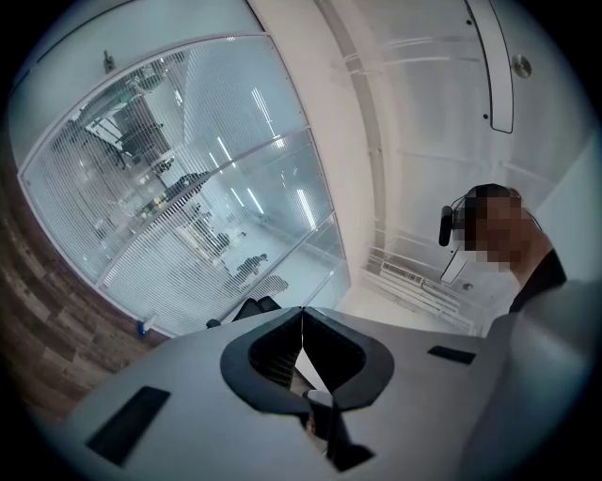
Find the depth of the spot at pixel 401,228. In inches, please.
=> 90.3 inches or so.
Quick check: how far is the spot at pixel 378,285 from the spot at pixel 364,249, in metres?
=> Approximately 0.941 metres.
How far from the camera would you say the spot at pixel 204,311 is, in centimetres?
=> The camera is 104.7 centimetres from the spot at pixel 204,311.
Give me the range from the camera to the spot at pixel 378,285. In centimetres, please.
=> 292.2 centimetres, roughly.
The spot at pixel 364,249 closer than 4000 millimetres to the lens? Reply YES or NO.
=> YES
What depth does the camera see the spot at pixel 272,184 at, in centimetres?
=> Maybe 114.4 centimetres.
